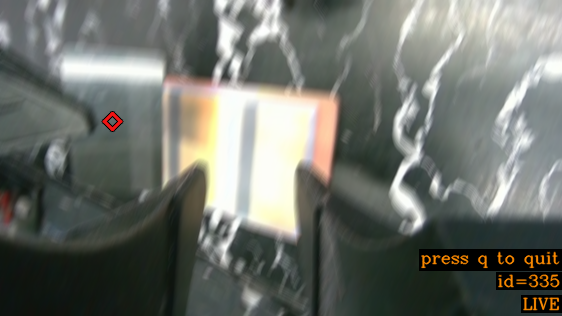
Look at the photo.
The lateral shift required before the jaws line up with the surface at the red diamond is 3 in left.
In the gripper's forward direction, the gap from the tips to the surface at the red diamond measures 2 in.
